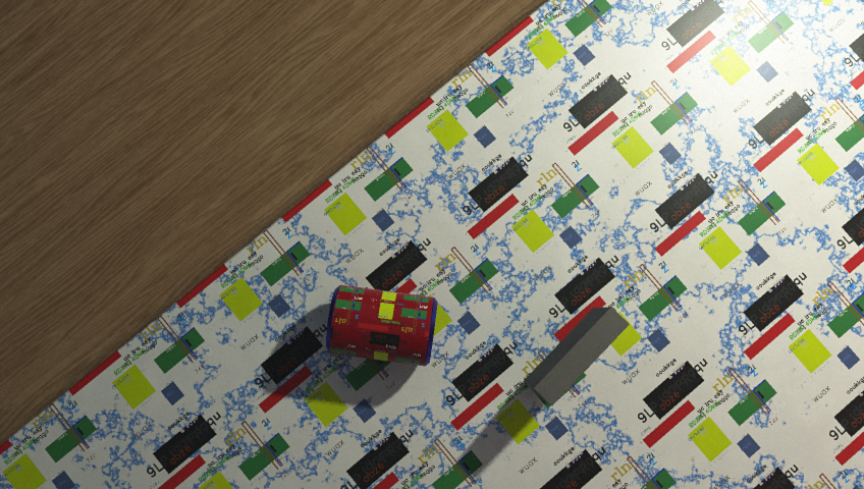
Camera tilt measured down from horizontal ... 84°
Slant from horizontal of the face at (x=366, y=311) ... 20°
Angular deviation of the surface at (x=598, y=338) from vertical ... 90°
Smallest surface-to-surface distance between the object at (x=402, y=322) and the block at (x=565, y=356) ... 107 mm
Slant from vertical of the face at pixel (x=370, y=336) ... 70°
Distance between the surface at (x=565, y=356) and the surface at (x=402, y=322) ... 169 mm
